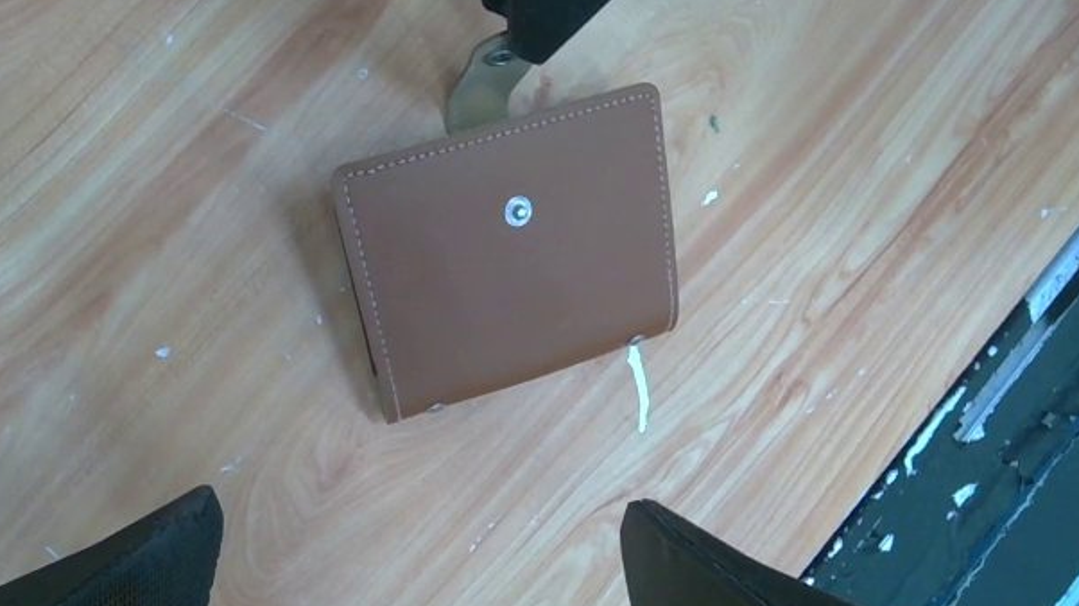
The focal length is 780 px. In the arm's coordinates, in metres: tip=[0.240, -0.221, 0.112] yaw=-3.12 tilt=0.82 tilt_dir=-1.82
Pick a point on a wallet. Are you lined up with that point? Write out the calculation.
Wallet: pixel (508, 225)
Spot straight below the gripper: (336, 434)
Offset right in the image ≈ 0.045 m
Offset up in the image ≈ 0.065 m
Image right, in the arm's axes = (cos(yaw), sin(yaw)) = (cos(-3.12), sin(-3.12)) = (-1.000, -0.022)
Image up, in the arm's axes = (-sin(yaw), cos(yaw)) = (0.022, -1.000)
Move = offset right × image right + offset up × image up = 0.045 × (-1.000, -0.022) + 0.065 × (0.022, -1.000) = (-0.044, -0.066) m
New position = tip + move = (0.240, -0.221) + (-0.044, -0.066) = (0.196, -0.287) m
Distance to move = √((-0.044)² + (-0.066)²) = 0.079 m
Lined up (within 0.02 m)? 0.079 ≥ 0.02, so no
